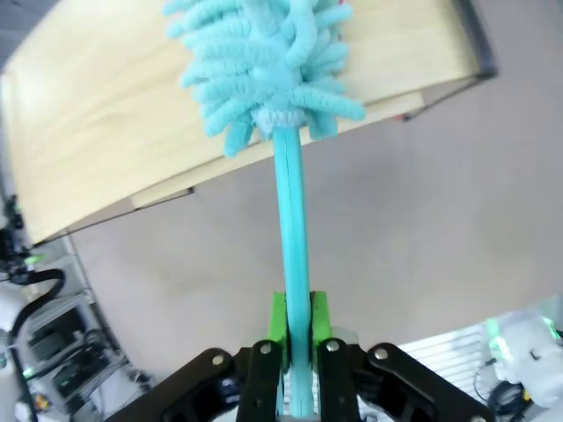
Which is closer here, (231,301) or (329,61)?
(329,61)

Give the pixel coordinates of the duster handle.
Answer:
[292,221]

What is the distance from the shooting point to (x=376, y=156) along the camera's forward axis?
47.7cm

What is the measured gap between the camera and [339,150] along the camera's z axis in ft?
1.631

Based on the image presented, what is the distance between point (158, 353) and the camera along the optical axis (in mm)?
766

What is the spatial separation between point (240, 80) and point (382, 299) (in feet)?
1.613

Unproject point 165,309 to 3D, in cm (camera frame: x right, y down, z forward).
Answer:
(-25.1, 21.2, 71.1)

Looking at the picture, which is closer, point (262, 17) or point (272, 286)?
point (262, 17)

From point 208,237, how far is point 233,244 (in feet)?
0.185

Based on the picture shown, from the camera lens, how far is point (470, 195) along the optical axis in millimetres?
435

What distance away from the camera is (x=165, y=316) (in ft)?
2.357

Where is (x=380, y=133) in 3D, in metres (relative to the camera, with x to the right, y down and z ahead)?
(0.168, -0.135, 0.467)

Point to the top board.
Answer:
(98, 115)

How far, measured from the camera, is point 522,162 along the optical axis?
389 millimetres

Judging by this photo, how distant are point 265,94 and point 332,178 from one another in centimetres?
40.3

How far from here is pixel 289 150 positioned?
0.120 metres

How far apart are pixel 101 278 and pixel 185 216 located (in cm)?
36.0

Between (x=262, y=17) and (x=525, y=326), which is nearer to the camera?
(x=262, y=17)

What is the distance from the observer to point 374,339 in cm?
54.7
